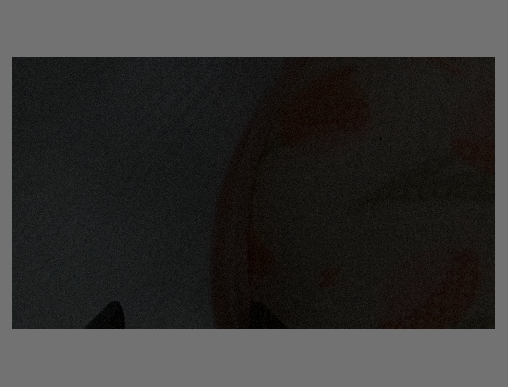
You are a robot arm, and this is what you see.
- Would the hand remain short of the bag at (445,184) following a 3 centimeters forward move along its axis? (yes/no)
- no
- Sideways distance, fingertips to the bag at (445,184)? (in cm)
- right: 6.3 centimeters
